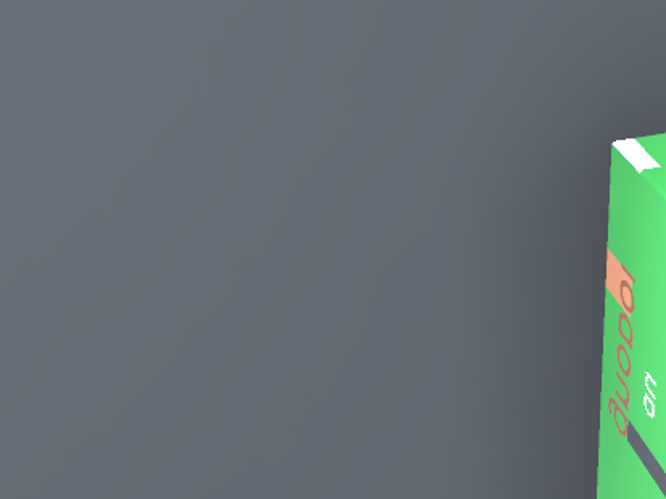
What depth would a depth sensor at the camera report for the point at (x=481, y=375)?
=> roughly 13.2 inches
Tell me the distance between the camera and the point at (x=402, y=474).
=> roughly 13.1 inches
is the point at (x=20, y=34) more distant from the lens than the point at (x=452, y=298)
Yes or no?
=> no
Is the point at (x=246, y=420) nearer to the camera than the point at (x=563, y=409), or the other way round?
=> the point at (x=246, y=420)
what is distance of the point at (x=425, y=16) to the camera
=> roughly 10.9 inches
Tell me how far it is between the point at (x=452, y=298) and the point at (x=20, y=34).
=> roughly 5.2 inches
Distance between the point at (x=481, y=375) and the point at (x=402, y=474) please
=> roughly 1.2 inches
